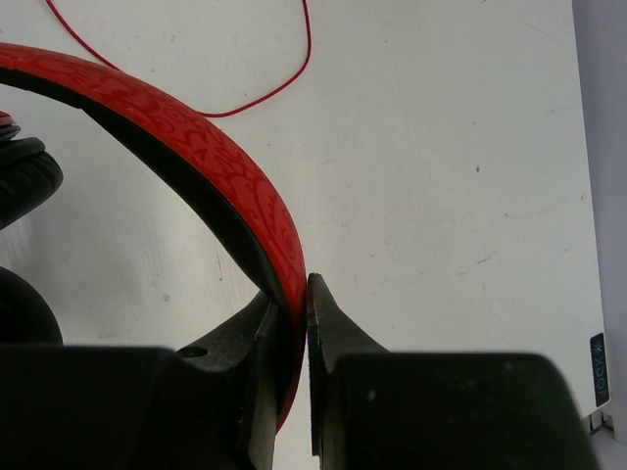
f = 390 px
Question: In this image, is pixel column 453, row 19 over 20 cm away from the camera? (yes/no)
Answer: Yes

Question: Tell me whether pixel column 384, row 308 is closer to the camera than the red headband @ column 196, row 137. (yes/no)
Answer: No

Question: How far is pixel column 591, row 92 from me, looking through this camera? A rough figure will do.
Answer: 54 cm

